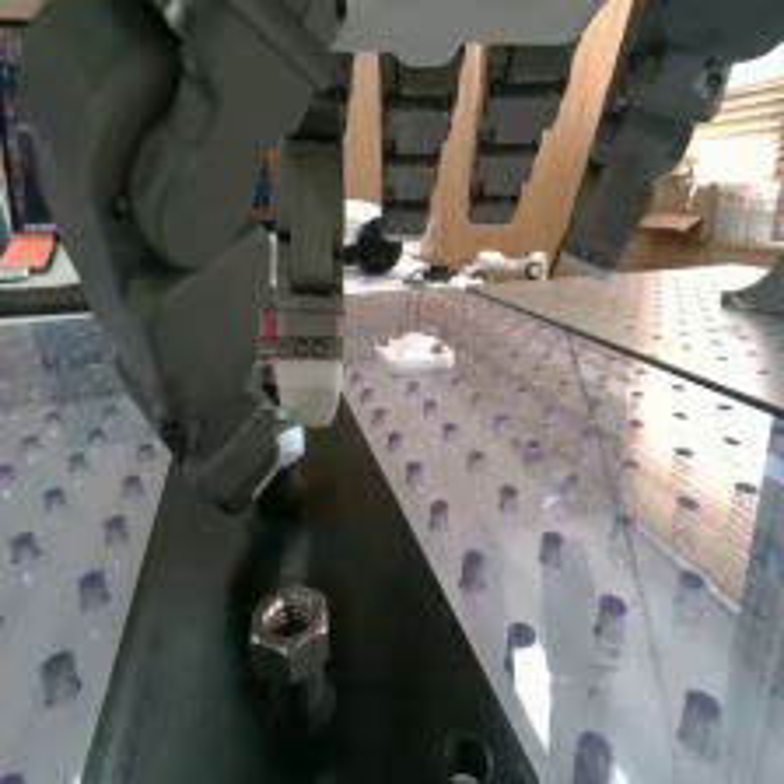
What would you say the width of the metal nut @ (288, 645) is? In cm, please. 1.2
